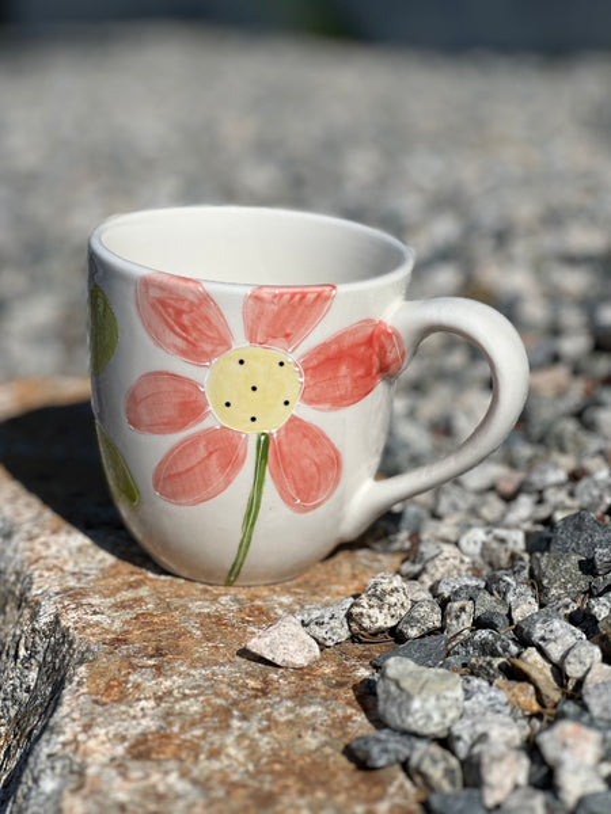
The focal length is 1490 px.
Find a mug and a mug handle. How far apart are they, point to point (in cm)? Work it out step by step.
Mug: at (264, 381), depth ≈ 41.8 cm
Mug handle: at (489, 425), depth ≈ 42.8 cm
Offset across the image ≈ 6.6 cm
Depth offset = 42.8 - 41.8 = 1.0 cm
Straight-line distance = √(offset across the image² + depth offset²) = √(6.6² + 1.0²) = 6.7 cm
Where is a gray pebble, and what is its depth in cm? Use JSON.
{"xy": [418, 698], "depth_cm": 37.4}
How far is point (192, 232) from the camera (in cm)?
48.4
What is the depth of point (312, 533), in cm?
44.7
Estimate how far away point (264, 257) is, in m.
0.491
